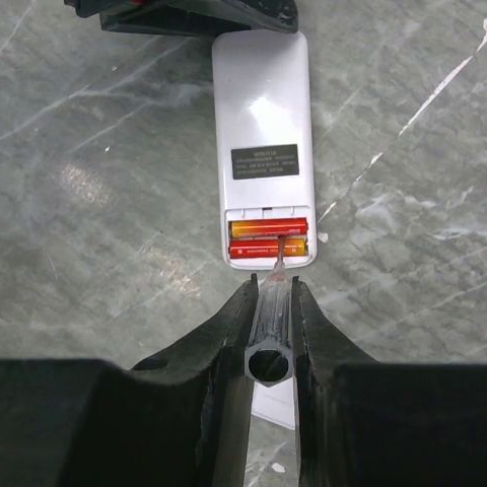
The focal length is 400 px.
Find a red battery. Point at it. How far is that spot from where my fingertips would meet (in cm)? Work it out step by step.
Where the fingertips would meet: pixel (274, 290), depth: about 14.9 cm
Red battery: pixel (279, 227), depth: about 22.2 cm
Forward = object depth - fingertip depth = 22.2 - 14.9 = 7.3 cm
Right of the fingertips: about 0.0 cm
Down from the fingertips: about -2.6 cm
Straight-line distance = sqrt(forward^2 + right^2 + down^2) = sqrt(7.3^2 + 0.0^2 + (-2.6)^2) = 7.7 cm
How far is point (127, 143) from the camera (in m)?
0.244
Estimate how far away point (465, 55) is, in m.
0.236
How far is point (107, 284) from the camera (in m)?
0.245
